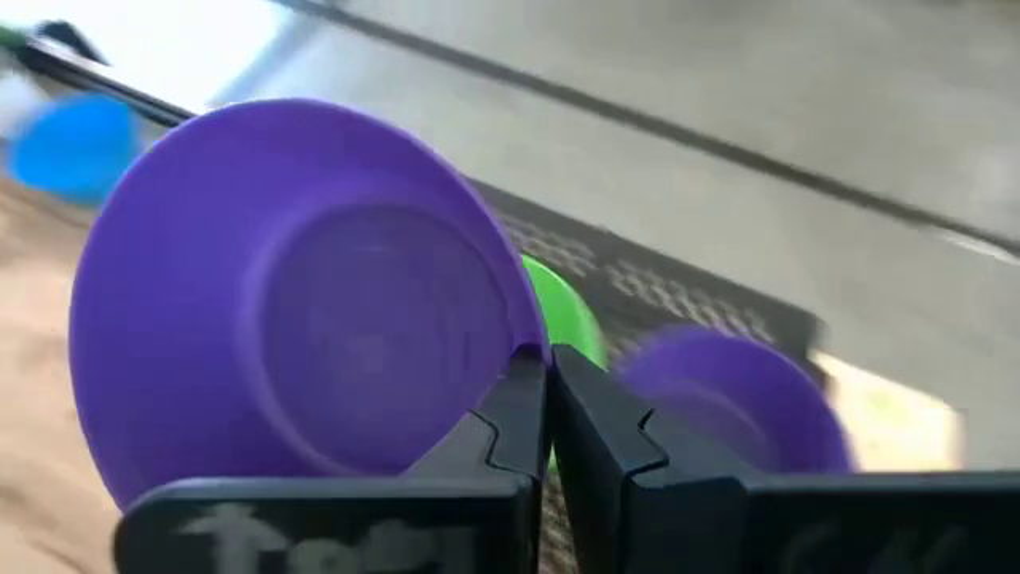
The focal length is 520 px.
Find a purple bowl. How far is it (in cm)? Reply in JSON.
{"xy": [713, 377], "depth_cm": 26.9}
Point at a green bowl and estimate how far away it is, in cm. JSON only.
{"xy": [571, 326], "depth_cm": 27.3}
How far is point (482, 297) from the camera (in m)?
0.140
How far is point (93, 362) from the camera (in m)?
0.123
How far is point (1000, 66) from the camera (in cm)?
190.1
